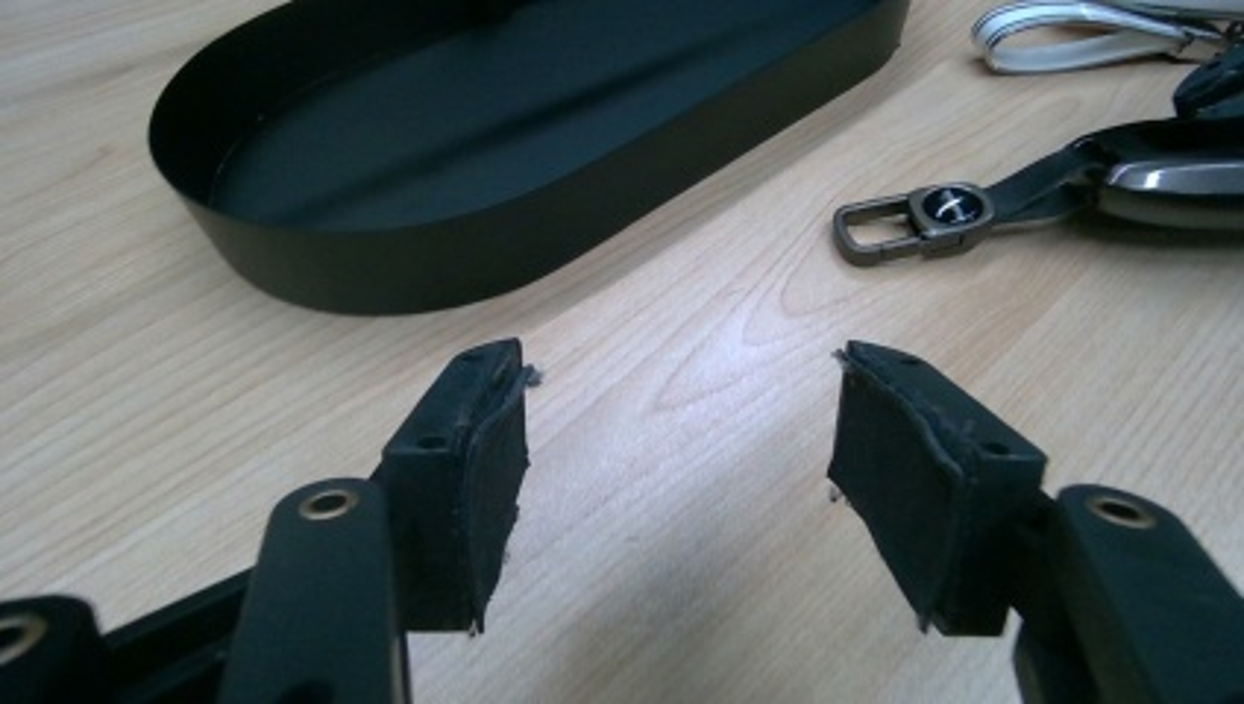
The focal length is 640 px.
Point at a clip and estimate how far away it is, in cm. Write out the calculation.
Location: (943, 212)
Opposite edges: (838, 241), (993, 210)
Span in pixels = sqrt((993 - 838)**2 + (241 - 210)**2) = 158 px
Real span ~ 4.2 cm
Depth = focal length * real span / span in pixels = 640 * 4.2 / 158 = 17.0 cm
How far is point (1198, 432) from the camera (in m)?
0.14
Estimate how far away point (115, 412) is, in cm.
15.8
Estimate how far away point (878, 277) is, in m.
0.18
